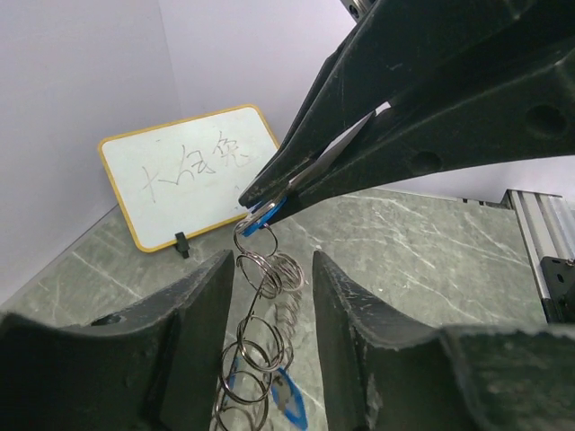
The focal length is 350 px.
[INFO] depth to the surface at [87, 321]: 468 mm.
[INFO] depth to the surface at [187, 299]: 91 mm.
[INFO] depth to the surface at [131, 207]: 551 mm.
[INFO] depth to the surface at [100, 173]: 642 mm.
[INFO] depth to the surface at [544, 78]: 66 mm.
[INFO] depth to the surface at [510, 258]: 540 mm.
